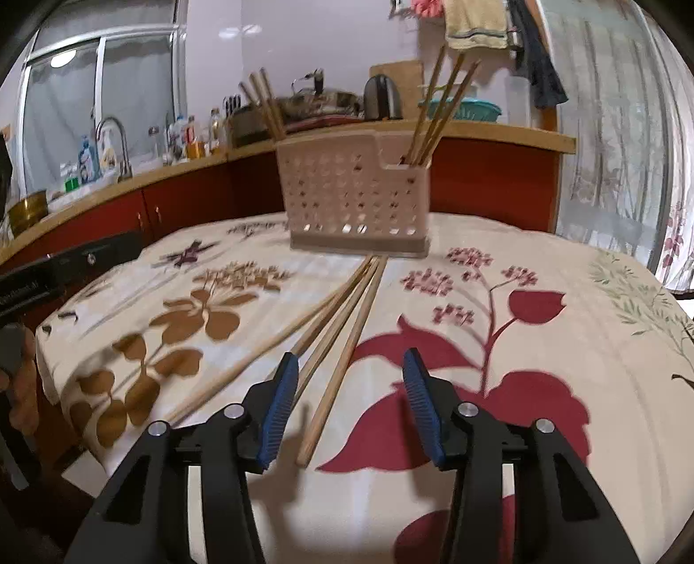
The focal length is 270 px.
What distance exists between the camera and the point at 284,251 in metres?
0.363

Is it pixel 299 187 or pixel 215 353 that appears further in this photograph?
pixel 299 187

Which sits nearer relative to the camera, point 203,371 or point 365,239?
point 203,371

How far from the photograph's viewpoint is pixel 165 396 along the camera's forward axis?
0.485 feet

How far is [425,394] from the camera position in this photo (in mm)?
87

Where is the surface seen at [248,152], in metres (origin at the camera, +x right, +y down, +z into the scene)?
(-0.356, -0.469, 0.859)

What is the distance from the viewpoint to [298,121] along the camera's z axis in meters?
0.901

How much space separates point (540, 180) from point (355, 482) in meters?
0.626

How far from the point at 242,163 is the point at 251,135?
234 millimetres

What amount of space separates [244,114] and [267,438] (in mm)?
1289

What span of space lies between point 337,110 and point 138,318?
3.203 feet

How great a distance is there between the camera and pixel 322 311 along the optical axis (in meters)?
0.229

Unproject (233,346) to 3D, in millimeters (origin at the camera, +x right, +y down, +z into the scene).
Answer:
(-88, 50, 194)

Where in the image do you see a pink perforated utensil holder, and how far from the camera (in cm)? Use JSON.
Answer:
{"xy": [356, 201], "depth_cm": 29.7}

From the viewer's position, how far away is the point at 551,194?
1.466ft

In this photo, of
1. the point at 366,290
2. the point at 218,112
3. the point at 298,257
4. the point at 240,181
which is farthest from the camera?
the point at 218,112

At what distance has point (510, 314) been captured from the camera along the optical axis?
0.198 m

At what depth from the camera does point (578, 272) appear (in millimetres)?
247
